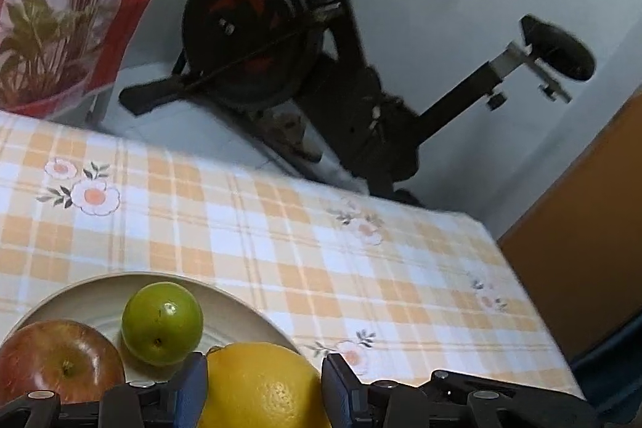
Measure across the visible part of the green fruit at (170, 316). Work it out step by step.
Physical size ≈ 4.6 cm
Edge pixels: (129, 350), (194, 297)
Apparent size = √((194 - 129)² + (350 - 297)²) = 84 px
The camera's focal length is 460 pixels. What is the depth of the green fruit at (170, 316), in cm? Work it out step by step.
Depth = focal length × physical size / apparent size = 460 × 4.6 / 84 = 25.2 cm
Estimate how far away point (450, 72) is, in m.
1.23
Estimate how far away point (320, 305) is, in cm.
36.1
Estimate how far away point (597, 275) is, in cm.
72.1
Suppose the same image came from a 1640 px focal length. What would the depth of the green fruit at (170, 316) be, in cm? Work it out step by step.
Depth = focal length × physical size / apparent size = 1640 × 4.6 / 84 = 89.8 cm
